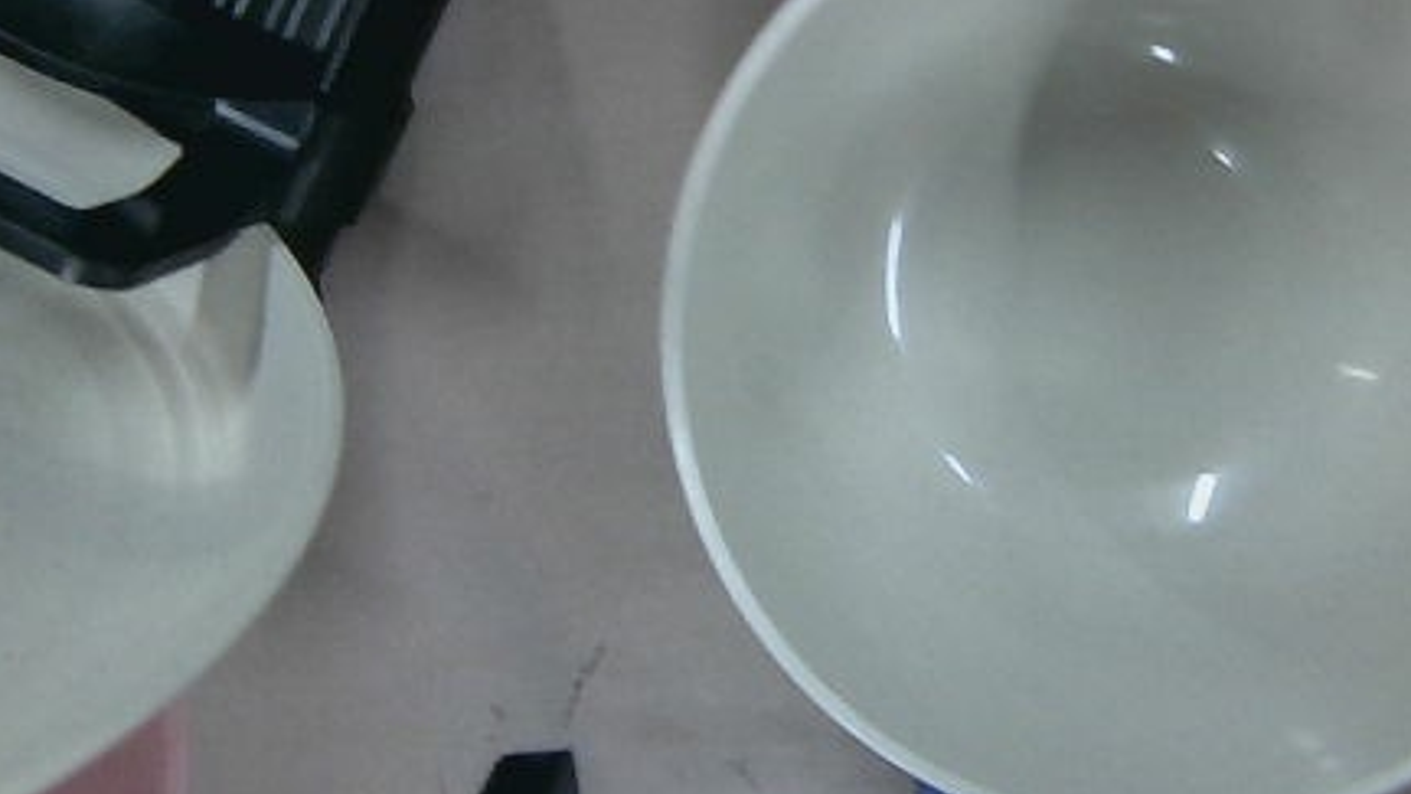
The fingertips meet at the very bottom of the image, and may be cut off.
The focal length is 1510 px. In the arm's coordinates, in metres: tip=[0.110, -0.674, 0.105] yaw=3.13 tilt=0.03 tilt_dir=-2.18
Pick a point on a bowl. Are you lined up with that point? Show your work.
Bowl: pixel (1174, 292)
Spot straight below the gripper: (974, 476)
Offset right in the picture ≈ 0.040 m
Offset up in the picture ≈ 0.033 m
Picture right, in the arm's axes = (cos(yaw), sin(yaw)) = (cos(3.13), sin(3.13)) = (-1.000, 0.012)
Picture up, in the arm's axes = (-sin(yaw), cos(yaw)) = (-0.012, -1.000)
Move = offset right × picture right + offset up × picture up = 0.040 × (-1.000, 0.012) + 0.033 × (-0.012, -1.000) = (-0.040, -0.033) m
New position = tip + move = (0.110, -0.674) + (-0.040, -0.033) = (0.070, -0.707) m
Length of the move = √((-0.040)² + (-0.033)²) = 0.052 m
Lined up (within 0.02 m)? 0.052 ≥ 0.02, so no
